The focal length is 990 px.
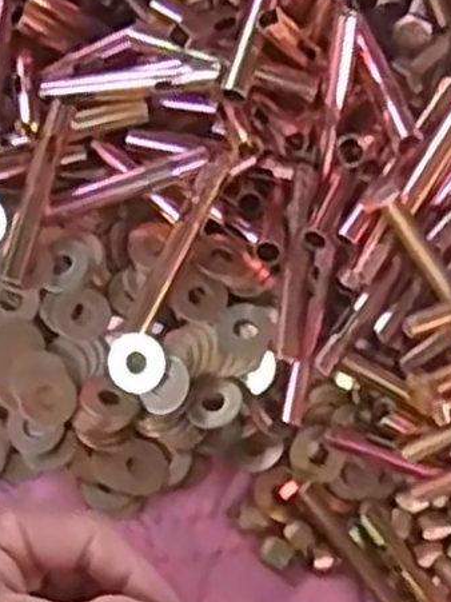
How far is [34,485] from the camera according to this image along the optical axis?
0.409 m

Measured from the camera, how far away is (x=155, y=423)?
0.418m

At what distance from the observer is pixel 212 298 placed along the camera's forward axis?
43.9cm

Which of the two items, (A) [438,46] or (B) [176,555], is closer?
(B) [176,555]

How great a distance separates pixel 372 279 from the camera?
1.372 ft

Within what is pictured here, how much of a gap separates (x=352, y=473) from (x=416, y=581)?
5.4 centimetres

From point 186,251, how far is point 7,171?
0.300 ft

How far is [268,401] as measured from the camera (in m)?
0.433

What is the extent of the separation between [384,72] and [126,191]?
122 mm

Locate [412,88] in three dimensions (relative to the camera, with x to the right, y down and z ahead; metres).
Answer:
(0.081, -0.090, 0.443)

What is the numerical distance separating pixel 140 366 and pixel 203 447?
45 millimetres

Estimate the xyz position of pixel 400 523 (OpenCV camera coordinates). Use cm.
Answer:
(7.6, 9.6, 42.3)

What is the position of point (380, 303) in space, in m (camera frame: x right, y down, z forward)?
(0.066, 0.002, 0.424)

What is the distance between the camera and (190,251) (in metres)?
0.441

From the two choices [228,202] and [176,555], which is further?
[228,202]

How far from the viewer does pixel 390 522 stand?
1.381ft

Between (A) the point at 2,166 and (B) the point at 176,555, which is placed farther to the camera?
(A) the point at 2,166

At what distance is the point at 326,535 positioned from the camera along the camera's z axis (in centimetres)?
41.2

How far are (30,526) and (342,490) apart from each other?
16.3 cm

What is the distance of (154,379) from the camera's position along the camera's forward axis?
1.379 feet

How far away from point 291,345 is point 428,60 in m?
0.139
